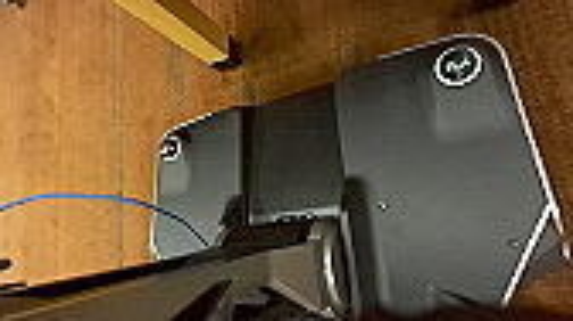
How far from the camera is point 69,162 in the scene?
53.16 inches

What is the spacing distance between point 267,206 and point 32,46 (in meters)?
1.865

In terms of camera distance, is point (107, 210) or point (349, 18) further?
point (107, 210)

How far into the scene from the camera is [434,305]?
0.473ft

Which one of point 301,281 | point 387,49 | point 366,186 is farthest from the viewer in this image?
point 387,49

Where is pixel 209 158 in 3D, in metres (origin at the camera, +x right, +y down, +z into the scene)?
(-0.148, -0.003, 0.600)

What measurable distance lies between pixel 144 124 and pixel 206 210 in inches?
27.70

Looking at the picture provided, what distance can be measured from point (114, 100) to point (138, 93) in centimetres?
14.6

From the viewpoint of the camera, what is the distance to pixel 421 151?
16.07 inches

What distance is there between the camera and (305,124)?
54.0 cm

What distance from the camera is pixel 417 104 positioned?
42.1cm

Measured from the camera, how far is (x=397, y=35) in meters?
0.731

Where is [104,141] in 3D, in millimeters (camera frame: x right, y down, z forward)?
(-734, -76, 1243)

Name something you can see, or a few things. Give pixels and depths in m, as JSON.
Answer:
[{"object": "yellow bar", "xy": [179, 25], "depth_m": 0.731}]

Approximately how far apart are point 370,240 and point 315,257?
0.327 ft

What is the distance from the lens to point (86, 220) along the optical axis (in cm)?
123.8

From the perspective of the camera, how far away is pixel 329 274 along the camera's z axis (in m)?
0.346

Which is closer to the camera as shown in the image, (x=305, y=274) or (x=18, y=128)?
(x=305, y=274)
